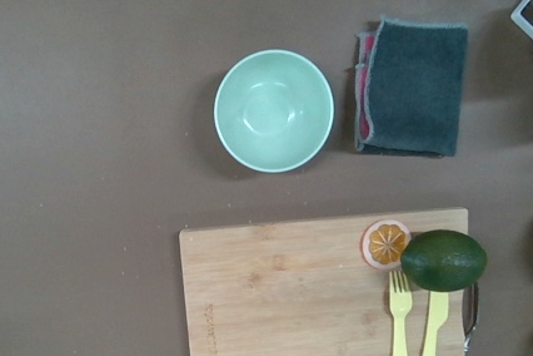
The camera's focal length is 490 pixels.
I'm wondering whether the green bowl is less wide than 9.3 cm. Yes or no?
no
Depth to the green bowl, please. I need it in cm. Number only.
52.4
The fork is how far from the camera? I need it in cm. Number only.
57.0
